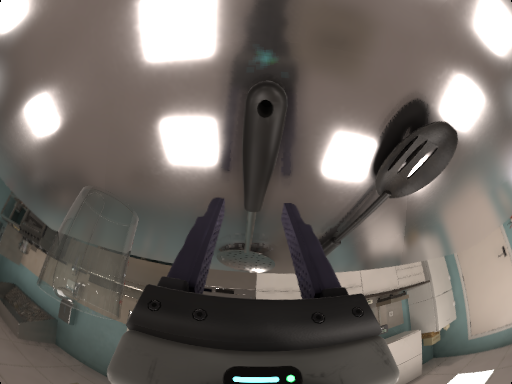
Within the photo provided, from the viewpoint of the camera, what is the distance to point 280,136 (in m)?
0.116

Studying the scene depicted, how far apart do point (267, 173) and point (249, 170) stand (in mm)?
13

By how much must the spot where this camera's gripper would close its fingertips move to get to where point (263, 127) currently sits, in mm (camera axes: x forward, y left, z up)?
(-60, -6, 53)

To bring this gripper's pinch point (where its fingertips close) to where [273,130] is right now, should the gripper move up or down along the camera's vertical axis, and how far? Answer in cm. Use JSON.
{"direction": "up", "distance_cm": 5.1}

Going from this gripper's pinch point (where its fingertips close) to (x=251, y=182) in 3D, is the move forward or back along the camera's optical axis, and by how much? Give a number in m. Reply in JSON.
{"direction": "back", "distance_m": 0.019}

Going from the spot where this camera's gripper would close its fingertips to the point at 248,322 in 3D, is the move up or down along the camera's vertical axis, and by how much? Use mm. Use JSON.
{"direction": "down", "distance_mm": 24}

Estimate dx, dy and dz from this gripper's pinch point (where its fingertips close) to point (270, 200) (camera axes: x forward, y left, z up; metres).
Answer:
(0.025, -0.017, 0.006)

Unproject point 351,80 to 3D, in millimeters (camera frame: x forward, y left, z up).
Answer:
(92, -58, 67)

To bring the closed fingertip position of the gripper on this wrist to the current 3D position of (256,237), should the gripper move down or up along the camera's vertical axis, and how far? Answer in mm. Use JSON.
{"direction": "down", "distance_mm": 49}

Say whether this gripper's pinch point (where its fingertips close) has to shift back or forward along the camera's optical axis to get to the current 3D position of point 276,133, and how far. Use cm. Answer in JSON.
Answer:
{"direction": "back", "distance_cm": 5.6}

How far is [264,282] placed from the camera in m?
1.762

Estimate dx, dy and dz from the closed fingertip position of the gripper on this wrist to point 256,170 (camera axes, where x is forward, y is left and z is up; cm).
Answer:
(-3.1, -0.2, 3.0)

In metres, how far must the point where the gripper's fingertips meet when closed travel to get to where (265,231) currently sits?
0.090

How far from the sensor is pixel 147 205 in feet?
0.694

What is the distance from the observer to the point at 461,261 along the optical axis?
5.236ft

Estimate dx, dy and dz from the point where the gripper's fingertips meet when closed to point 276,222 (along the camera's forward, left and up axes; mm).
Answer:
(60, -27, -22)

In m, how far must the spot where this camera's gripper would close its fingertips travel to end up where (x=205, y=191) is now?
0.053

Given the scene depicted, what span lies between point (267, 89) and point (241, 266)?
336 mm

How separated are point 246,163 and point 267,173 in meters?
0.017

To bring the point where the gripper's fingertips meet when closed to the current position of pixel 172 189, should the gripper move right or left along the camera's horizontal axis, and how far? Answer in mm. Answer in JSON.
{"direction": "left", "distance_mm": 83}
